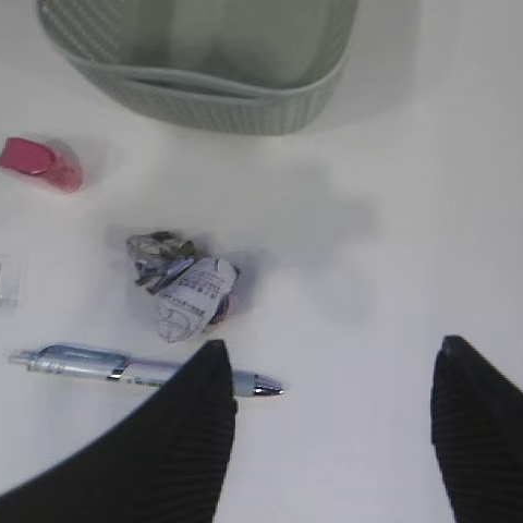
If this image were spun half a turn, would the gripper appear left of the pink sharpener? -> yes
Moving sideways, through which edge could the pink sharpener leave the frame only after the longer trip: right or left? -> right
